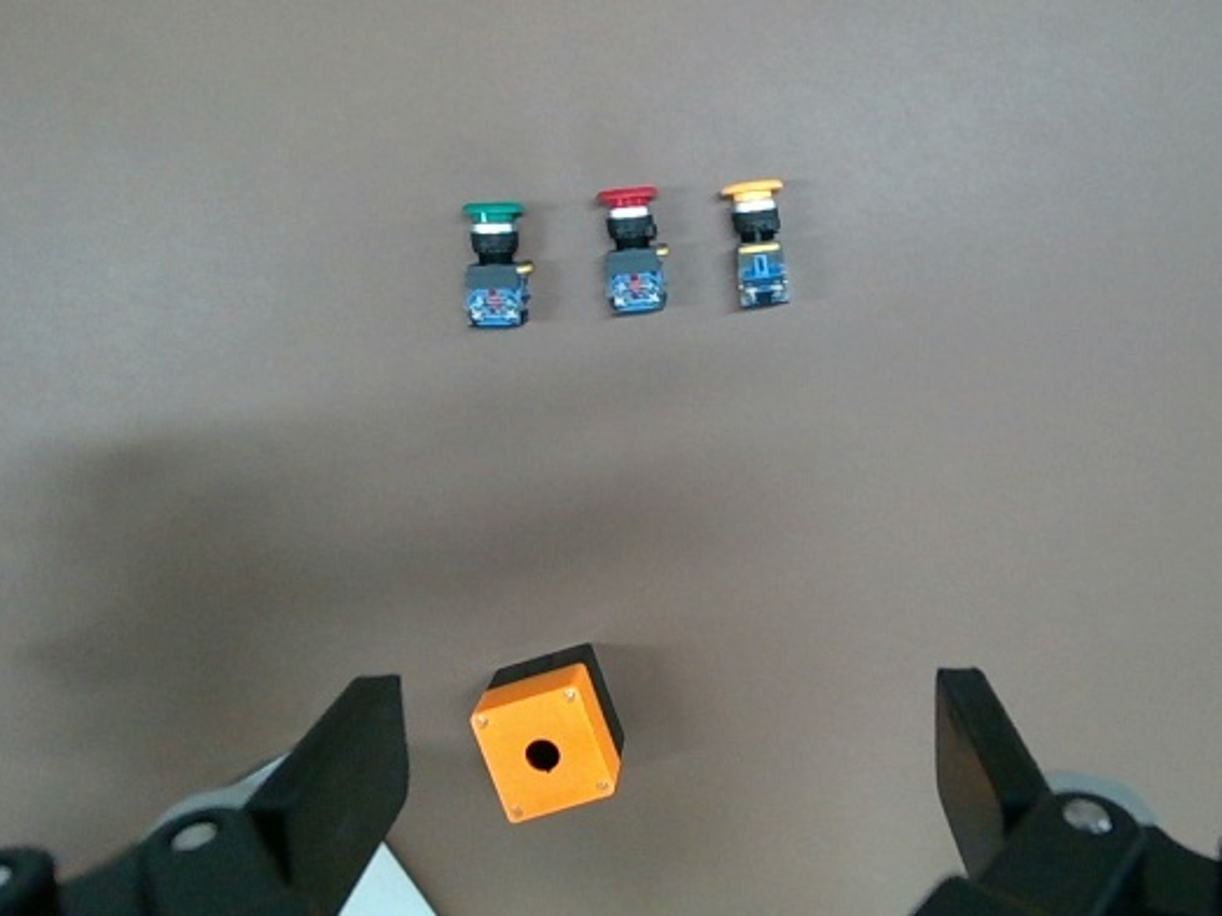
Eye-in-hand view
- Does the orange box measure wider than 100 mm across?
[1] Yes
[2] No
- [2] No
